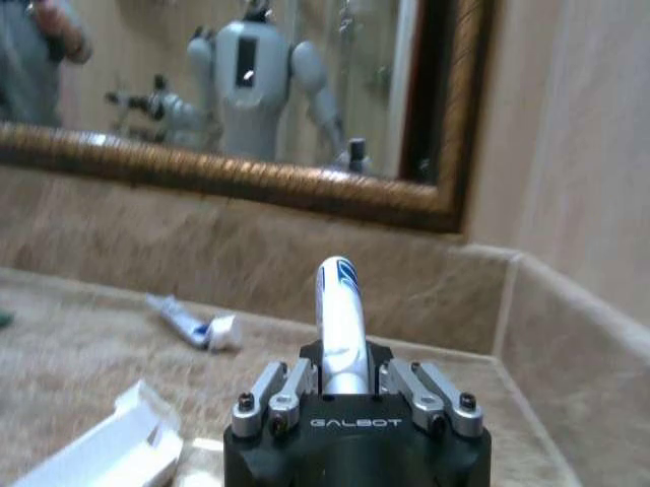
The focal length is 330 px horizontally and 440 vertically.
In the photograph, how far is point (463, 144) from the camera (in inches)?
18.43

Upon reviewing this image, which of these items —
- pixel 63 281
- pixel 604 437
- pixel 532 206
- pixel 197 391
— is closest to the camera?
pixel 604 437

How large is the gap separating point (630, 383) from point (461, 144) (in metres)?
0.283

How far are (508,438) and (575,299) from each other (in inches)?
5.34

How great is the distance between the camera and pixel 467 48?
0.448 metres

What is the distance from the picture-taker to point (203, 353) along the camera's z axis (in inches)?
17.46

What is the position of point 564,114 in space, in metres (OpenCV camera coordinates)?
(0.285, -0.122, 0.396)

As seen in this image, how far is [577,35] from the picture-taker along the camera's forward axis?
0.386 m

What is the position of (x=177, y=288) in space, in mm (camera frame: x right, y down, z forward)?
(-234, 46, 514)

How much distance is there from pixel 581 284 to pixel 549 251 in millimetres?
63

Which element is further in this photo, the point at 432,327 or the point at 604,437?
the point at 432,327

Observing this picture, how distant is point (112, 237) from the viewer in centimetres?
50.7

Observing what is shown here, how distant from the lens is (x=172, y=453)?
0.285m

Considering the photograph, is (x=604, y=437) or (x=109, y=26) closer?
(x=604, y=437)

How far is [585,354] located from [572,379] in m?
0.026

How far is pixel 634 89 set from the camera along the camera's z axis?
1.013ft

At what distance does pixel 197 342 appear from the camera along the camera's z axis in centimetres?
45.1

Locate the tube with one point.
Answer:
(342, 309)
